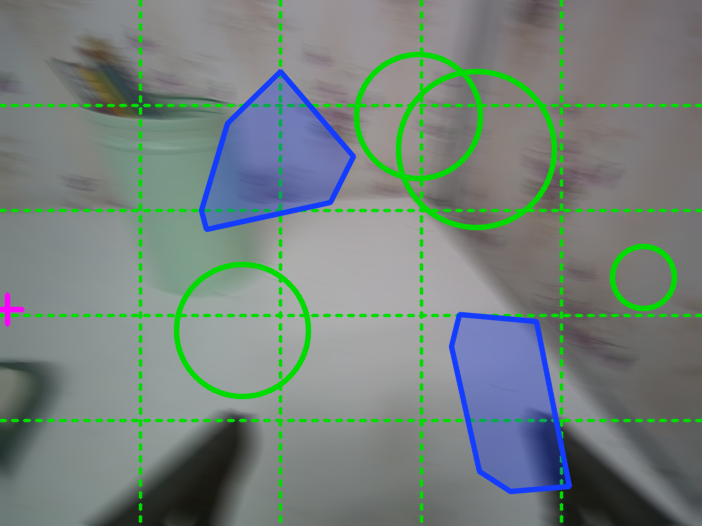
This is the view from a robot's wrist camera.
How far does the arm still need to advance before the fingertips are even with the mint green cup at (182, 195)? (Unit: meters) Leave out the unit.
0.183
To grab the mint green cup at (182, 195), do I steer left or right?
left
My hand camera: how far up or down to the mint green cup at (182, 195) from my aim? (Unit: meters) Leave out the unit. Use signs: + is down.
-0.024
